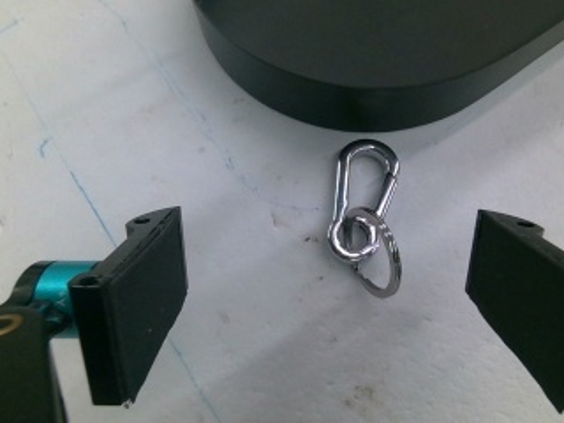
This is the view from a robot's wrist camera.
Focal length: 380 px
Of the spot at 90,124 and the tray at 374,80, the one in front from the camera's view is the tray at 374,80.
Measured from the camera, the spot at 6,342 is 2 inches away.
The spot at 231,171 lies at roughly 6 inches from the camera.
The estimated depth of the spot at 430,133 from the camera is 6 inches.
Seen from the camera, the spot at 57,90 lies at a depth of 7 inches.
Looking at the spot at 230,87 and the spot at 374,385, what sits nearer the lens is the spot at 374,385.
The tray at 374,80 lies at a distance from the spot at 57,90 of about 5 inches.
